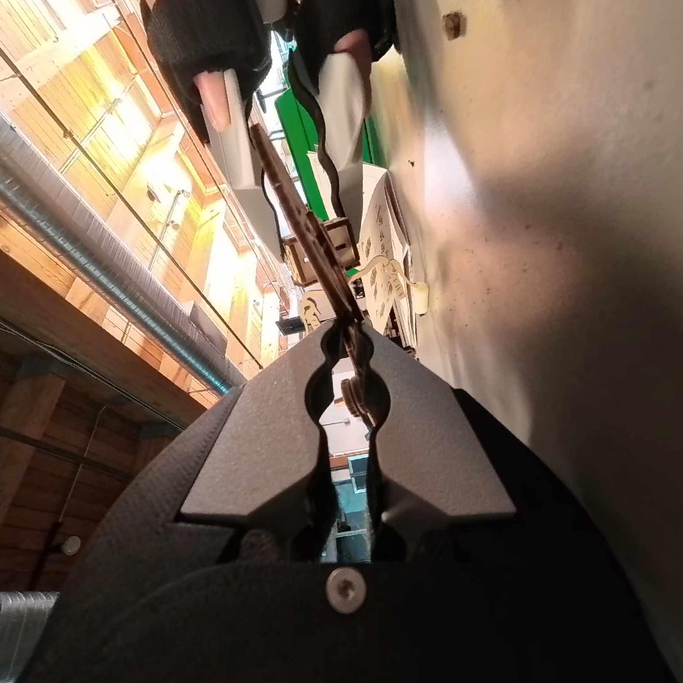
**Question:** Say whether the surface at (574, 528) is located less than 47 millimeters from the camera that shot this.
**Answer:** No.

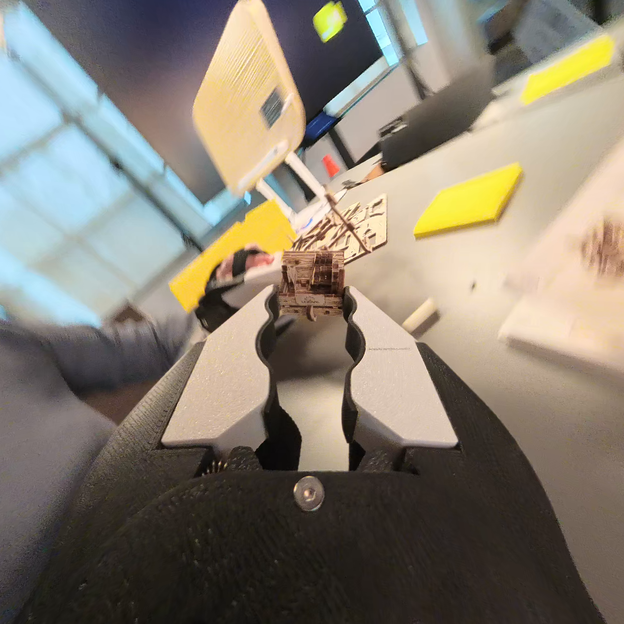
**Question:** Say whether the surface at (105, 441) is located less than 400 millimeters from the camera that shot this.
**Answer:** Yes.

